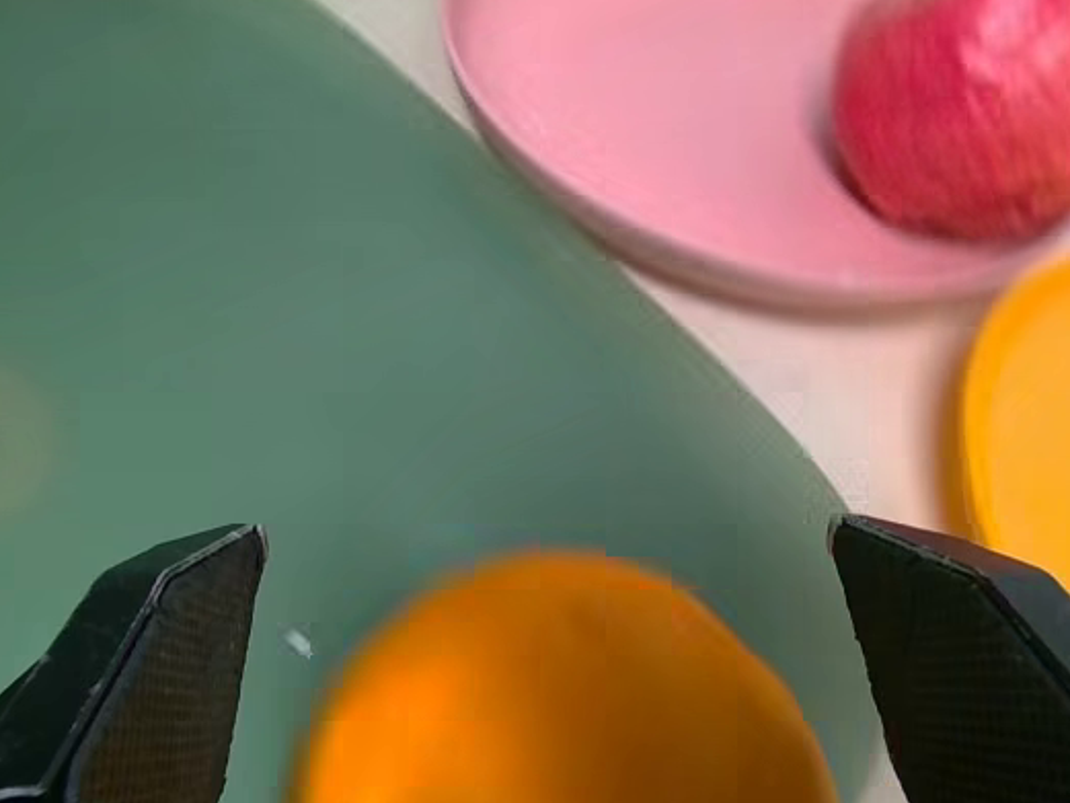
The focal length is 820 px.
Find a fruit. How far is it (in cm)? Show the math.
Location: (454, 797)
Edge pixels: (296, 768), (824, 768)
Size in the image = 824 − 296 = 528 px
Real size ≈ 6.2 cm
Distance = focal length × real size ÷ size in the image = 820 × 6.2 ÷ 528 = 9.6 cm
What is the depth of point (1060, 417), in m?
0.192
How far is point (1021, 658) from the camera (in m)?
0.067
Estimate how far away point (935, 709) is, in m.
0.080
